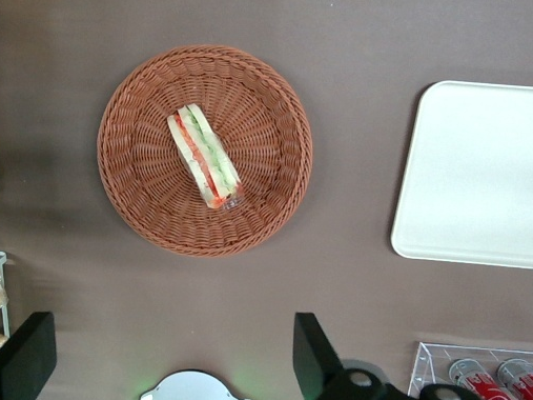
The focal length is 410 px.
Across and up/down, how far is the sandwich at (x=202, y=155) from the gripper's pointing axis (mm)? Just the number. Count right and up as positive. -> (7, 35)
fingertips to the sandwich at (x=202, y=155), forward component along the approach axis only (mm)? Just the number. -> 365
